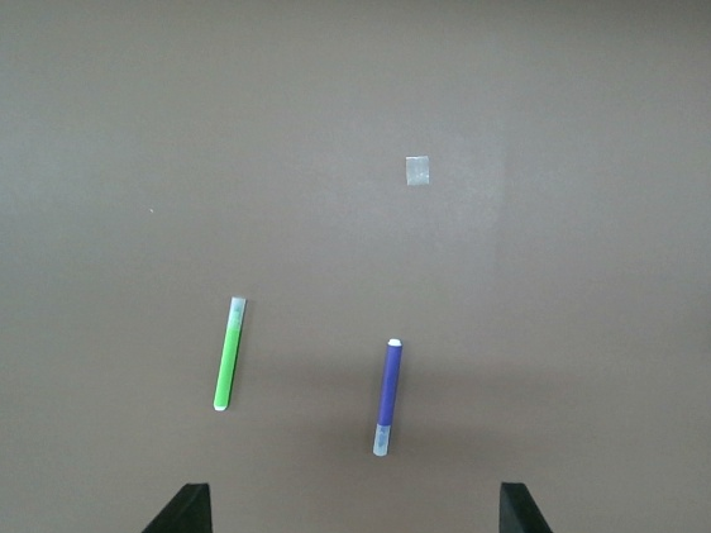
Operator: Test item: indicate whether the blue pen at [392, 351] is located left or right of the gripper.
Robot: Right.
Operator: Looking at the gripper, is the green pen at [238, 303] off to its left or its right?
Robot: Left.
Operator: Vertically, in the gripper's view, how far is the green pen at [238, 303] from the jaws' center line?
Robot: 3.5 centimetres up.
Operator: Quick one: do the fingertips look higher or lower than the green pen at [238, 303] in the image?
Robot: Lower.
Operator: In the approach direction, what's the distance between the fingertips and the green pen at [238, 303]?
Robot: 39.3 centimetres.
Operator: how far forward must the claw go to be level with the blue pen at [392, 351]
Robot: 37.4 centimetres.
